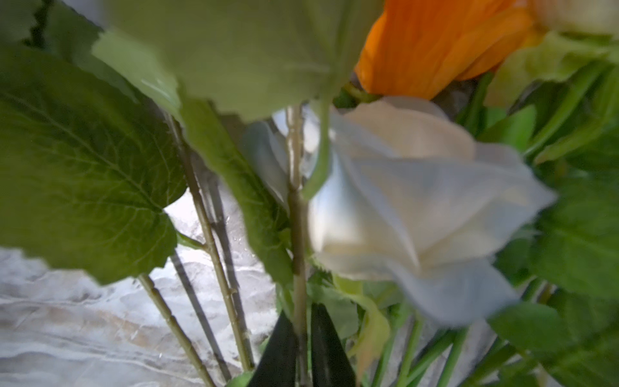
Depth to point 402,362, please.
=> 15.1 cm
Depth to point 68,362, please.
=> 12.4 cm
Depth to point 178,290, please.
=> 12.2 cm
